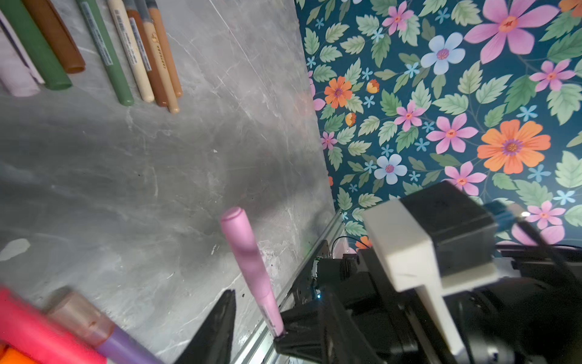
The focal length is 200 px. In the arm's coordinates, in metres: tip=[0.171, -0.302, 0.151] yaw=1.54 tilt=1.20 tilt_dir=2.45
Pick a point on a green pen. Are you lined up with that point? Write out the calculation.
Green pen: at (98, 35)
Where the gripper would land if lowered vertically: (128, 288)
Gap right in the image ~ -0.070 m
Gap up in the image ~ 0.178 m
Image right, in the arm's axes = (cos(yaw), sin(yaw)) = (cos(1.54), sin(1.54)) = (0.031, 1.000)
Image up, in the arm's axes = (-sin(yaw), cos(yaw)) = (-1.000, 0.031)
Move = gap right * image right + gap up * image up = -0.070 * (0.031, 1.000) + 0.178 * (-1.000, 0.031) = (-0.180, -0.064) m
Goal = tip + move = (0.171, -0.302) + (-0.180, -0.064) = (-0.009, -0.366) m
Distance to move = sqrt((-0.180)**2 + (-0.064)**2) = 0.191 m
Lined up (within 0.02 m)? 0.191 >= 0.02, so no
